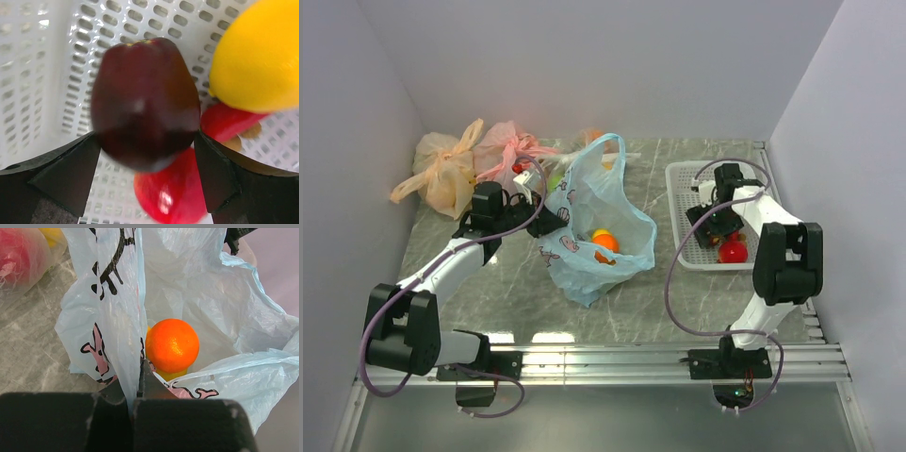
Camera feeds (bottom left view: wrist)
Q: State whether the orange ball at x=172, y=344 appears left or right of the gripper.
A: right
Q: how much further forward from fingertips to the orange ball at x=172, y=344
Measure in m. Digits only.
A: 0.065
